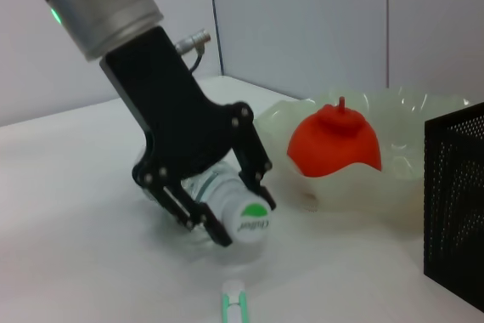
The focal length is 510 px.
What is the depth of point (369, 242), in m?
0.387
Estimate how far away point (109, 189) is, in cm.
51.9
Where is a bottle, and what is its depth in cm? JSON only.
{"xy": [244, 213], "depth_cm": 34.8}
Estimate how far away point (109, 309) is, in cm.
34.4
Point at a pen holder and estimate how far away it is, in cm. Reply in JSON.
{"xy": [470, 143], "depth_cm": 27.9}
